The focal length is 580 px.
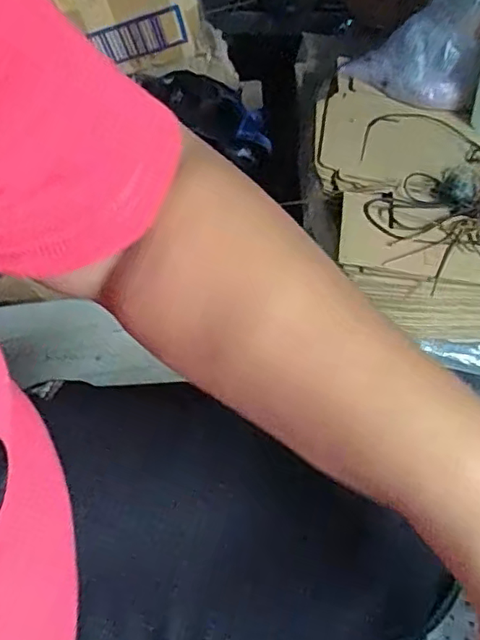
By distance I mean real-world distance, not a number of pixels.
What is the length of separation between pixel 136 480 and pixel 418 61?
1.489 feet

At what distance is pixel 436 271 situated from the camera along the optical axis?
40.7 centimetres

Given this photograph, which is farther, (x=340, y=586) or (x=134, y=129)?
(x=340, y=586)

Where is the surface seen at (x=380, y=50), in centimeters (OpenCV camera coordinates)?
(14.4, -27.6, 57.3)

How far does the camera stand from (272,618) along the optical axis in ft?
1.13

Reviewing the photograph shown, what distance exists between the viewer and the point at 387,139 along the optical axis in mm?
530

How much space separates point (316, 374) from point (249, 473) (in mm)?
169

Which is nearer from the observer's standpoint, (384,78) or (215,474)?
(215,474)

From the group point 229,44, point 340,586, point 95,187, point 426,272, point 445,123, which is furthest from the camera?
point 229,44

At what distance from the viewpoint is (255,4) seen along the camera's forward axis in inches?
32.71

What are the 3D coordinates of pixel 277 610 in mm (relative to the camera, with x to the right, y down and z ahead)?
(21, 165, 344)

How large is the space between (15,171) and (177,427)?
0.22m

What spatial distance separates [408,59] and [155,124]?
401 mm

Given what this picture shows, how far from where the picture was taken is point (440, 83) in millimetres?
526

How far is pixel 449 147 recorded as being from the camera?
511 mm

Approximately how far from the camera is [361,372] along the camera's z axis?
20.7 cm

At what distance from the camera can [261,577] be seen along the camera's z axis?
1.136 ft

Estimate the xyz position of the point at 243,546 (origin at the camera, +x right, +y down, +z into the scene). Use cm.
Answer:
(0.2, 13.1, 35.0)

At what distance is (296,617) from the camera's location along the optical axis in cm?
34.4

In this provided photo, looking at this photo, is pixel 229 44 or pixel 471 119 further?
pixel 229 44

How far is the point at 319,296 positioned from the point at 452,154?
358mm

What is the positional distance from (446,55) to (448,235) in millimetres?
202

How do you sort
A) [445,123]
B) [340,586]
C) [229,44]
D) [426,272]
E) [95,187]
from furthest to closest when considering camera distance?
[229,44] > [445,123] > [426,272] > [340,586] > [95,187]
